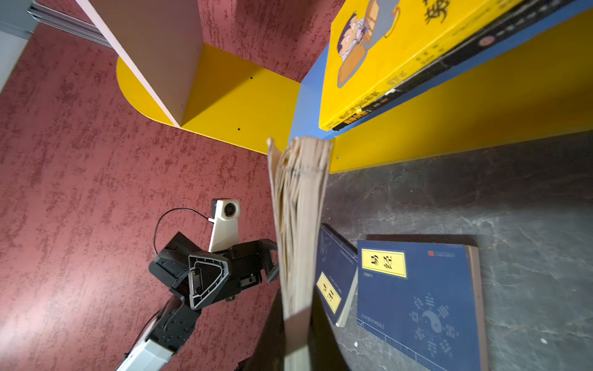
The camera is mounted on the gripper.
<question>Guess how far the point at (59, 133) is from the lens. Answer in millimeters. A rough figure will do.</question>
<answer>622 millimetres</answer>
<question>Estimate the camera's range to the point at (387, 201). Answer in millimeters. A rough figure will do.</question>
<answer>366 millimetres</answer>
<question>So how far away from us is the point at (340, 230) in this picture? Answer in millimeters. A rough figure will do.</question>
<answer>481 millimetres</answer>
